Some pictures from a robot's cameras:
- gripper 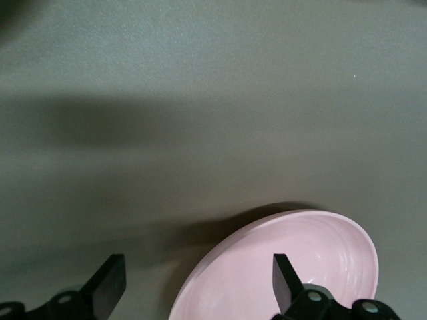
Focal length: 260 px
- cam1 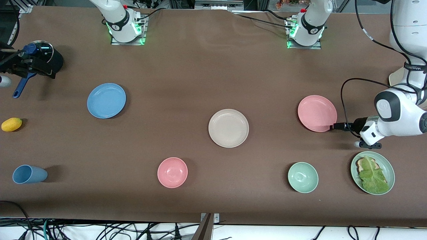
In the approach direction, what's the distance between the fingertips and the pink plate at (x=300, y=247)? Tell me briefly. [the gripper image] Estimated 2.3 inches.
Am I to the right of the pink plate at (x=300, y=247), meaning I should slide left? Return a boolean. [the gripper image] false
